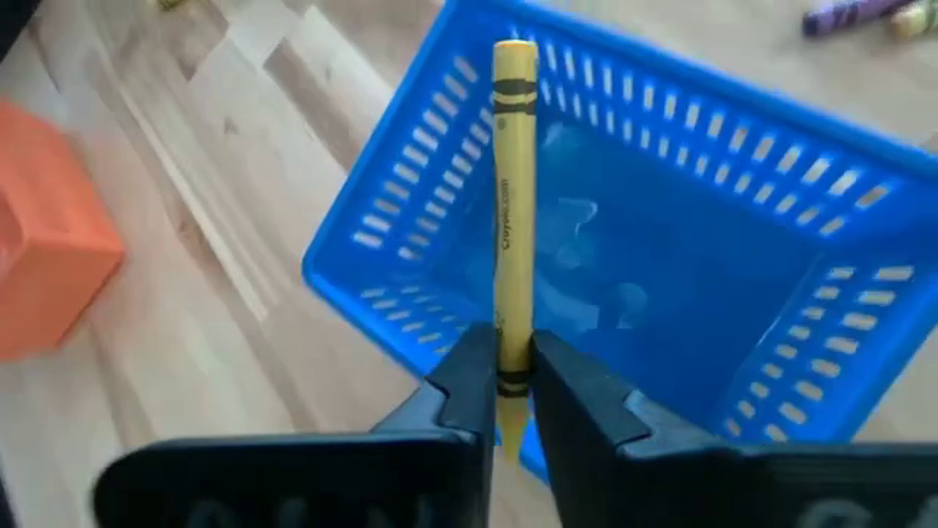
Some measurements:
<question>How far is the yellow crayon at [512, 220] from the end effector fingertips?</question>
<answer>approx 3.1 cm</answer>
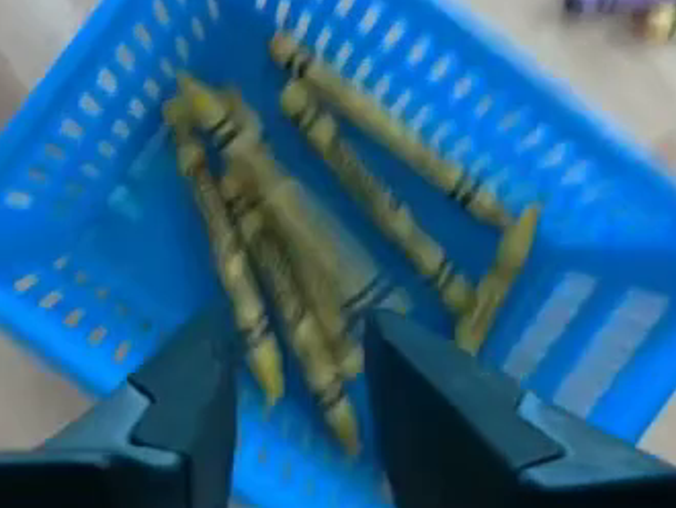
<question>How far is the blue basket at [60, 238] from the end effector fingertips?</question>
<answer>approx 10.1 cm</answer>
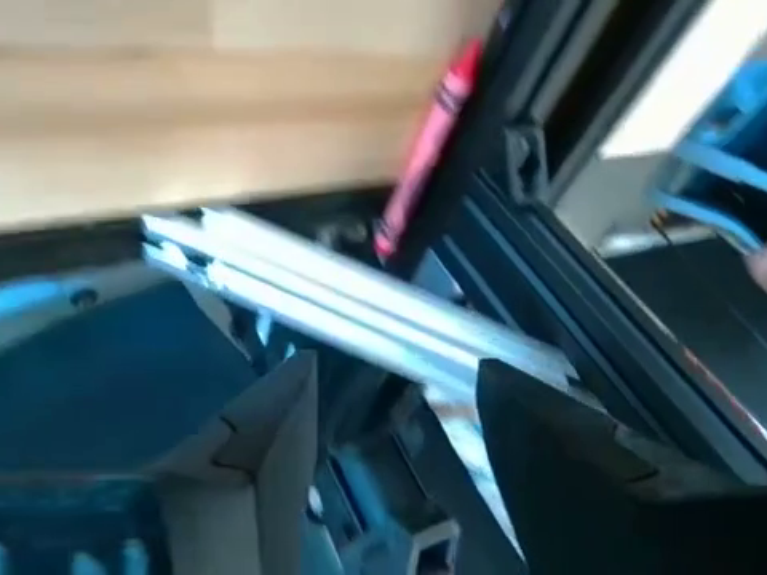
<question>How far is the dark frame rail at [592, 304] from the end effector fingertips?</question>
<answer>approx 7.7 cm</answer>
